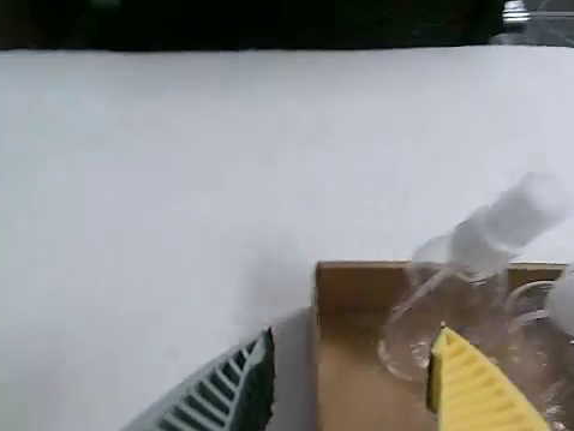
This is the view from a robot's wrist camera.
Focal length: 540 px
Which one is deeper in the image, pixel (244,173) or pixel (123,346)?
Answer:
Pixel (244,173)
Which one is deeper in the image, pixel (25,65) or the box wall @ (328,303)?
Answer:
Pixel (25,65)
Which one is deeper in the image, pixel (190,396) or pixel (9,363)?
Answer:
Pixel (9,363)
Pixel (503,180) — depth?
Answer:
~321mm
